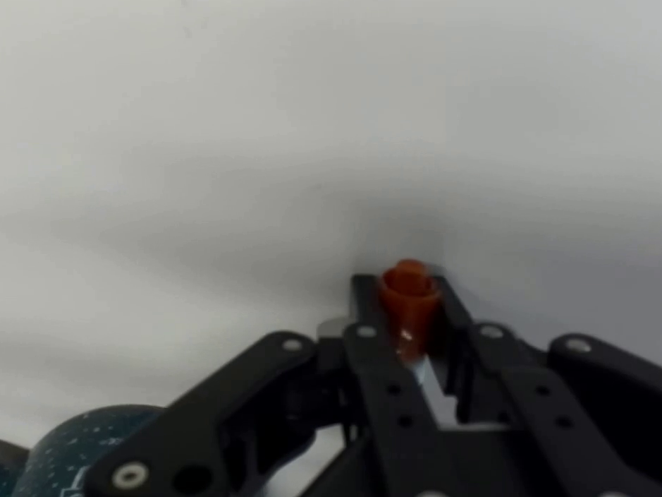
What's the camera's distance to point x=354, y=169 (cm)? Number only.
15.7
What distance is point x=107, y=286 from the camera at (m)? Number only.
0.167
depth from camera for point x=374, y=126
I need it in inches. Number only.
6.0
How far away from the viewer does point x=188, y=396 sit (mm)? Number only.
101
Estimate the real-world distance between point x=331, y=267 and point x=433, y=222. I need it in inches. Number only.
1.4
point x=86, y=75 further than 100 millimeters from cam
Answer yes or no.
Yes.
